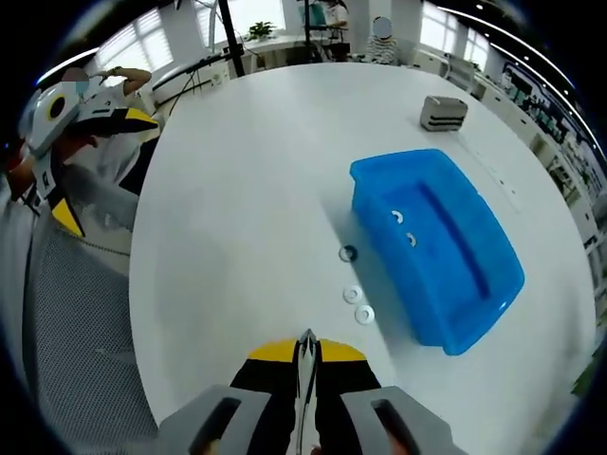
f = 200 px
<question>Check whether the distance from the camera to the spot at pixel 399,89 exceeds 220 mm. True or false?</question>
<answer>True</answer>
<question>Hey, which is nearer the camera, the spot at pixel 148,263 or the spot at pixel 452,327?</question>
<answer>The spot at pixel 452,327 is in front.</answer>
<question>what's the real distance the spot at pixel 135,267 to the spot at pixel 399,89</question>
<answer>My estimate is 647 mm.</answer>
<question>What depth would a depth sensor at the camera report for the spot at pixel 381,185?</question>
<answer>It's roughly 180 mm from the lens.</answer>
<question>Report the depth value at the spot at pixel 135,267.</question>
<answer>Around 178 mm.</answer>
<question>In this picture, how far from the camera is the spot at pixel 226,212?</question>
<answer>The camera is 201 mm from the spot at pixel 226,212.</answer>
